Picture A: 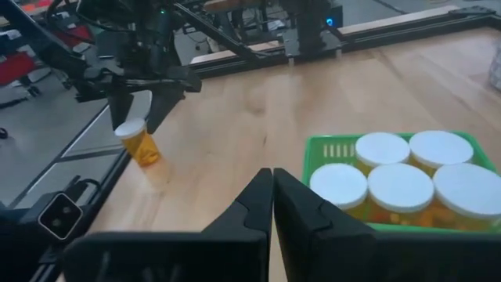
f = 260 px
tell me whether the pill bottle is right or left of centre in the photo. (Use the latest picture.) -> right
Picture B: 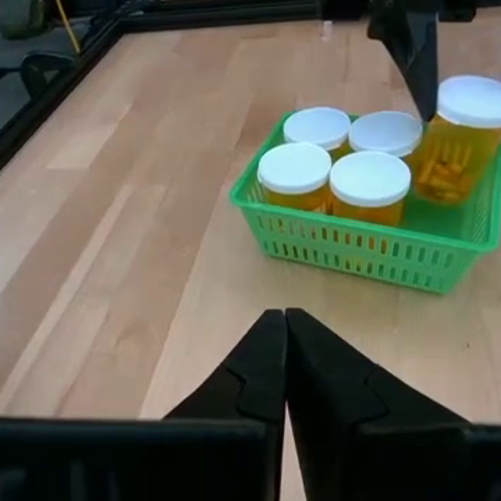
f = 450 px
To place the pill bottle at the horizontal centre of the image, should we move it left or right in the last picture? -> left
